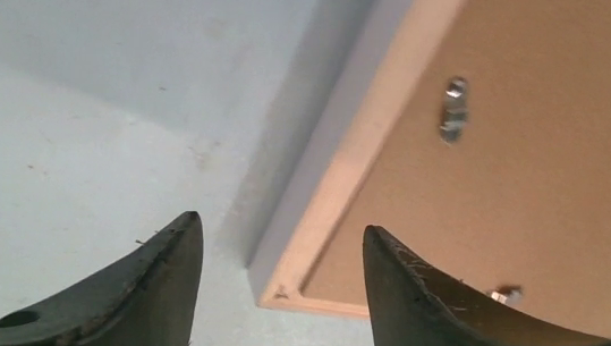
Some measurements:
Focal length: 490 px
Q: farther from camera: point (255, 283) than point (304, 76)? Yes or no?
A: Yes
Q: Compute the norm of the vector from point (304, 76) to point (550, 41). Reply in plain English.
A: roughly 8.2 cm
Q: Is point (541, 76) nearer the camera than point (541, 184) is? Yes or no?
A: Yes
